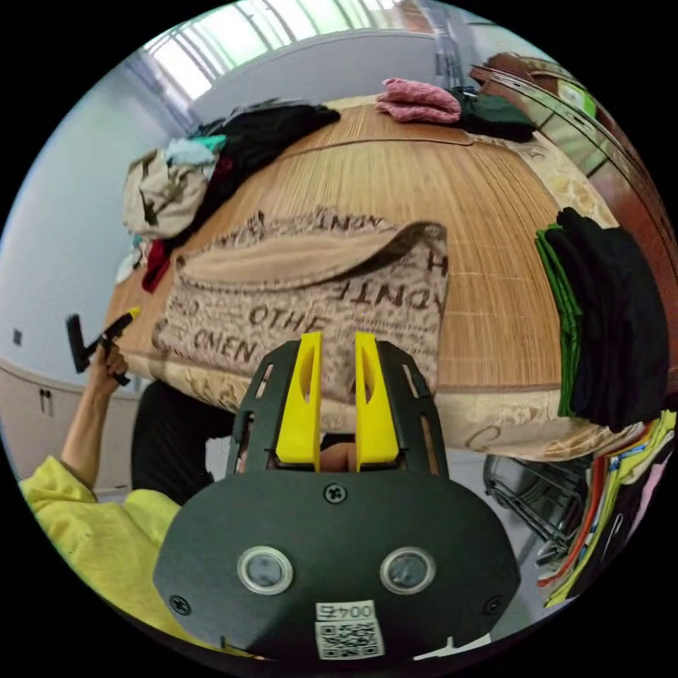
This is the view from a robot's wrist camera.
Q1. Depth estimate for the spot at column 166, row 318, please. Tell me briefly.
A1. The depth is 0.34m.

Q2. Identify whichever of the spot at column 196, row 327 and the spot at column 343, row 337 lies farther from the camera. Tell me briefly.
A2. the spot at column 196, row 327

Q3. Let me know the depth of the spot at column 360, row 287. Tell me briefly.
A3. It's roughly 0.24m from the lens.

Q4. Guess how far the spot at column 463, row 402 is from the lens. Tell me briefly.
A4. Its depth is about 0.20m.

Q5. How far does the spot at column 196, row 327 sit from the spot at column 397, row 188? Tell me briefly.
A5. Looks like 0.46m.

